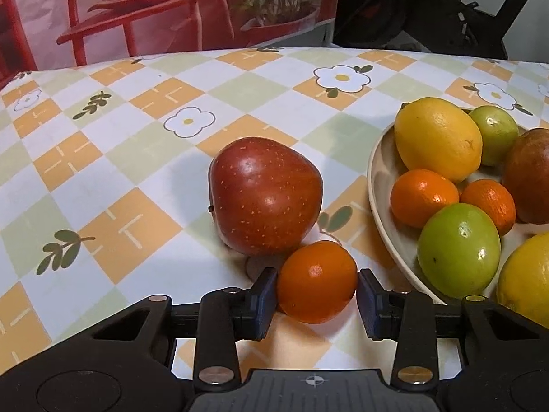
1. Which of the exercise bike at (379, 6) or the orange at (318, 278) leaves more empty space between itself and the bottom of the image?
the exercise bike
2. To carry something from the exercise bike at (379, 6) over to the red apple at (266, 191), which direction in the camera image does the arm travel, left or right?
left
3. Pulling a string tight with the red apple at (266, 191) as the anchor and the exercise bike at (379, 6) as the far end, which way does it stretch in the image, left or right?
right
4. Turn the image a quarter turn counterclockwise. Which of the orange at (318, 278) or the red apple at (266, 191) would then be further left?
the red apple
5. If both were identical tools, which would look smaller to this wrist camera, the orange at (318, 278) or the exercise bike at (379, 6)?
the exercise bike
